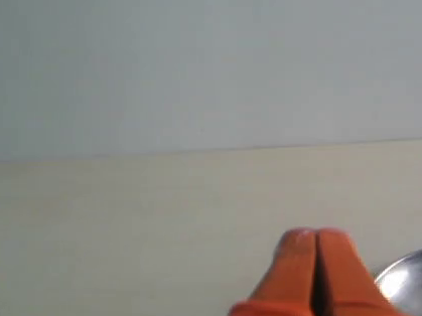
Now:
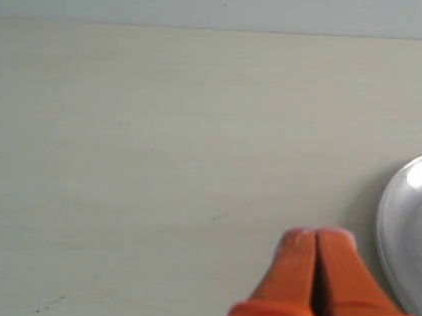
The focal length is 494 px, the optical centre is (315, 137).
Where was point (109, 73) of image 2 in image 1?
[91, 212]
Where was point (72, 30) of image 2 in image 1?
[55, 172]
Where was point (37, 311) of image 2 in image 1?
out of view
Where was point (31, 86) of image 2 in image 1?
[17, 234]
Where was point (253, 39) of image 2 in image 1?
[228, 160]
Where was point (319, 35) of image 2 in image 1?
[290, 148]
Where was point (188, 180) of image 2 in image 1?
out of view
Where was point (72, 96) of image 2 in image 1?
[56, 240]
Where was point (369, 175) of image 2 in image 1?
hidden
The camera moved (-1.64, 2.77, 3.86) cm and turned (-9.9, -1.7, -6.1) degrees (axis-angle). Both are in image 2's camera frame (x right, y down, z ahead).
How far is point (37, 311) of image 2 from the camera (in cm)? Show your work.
Match in image 1: out of view, so can't triangulate
Estimated depth: about 29.2 cm
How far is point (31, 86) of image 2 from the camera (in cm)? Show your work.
Match in image 1: (17, 234)
Lens distortion: too large to triangulate
Estimated depth: about 49.3 cm
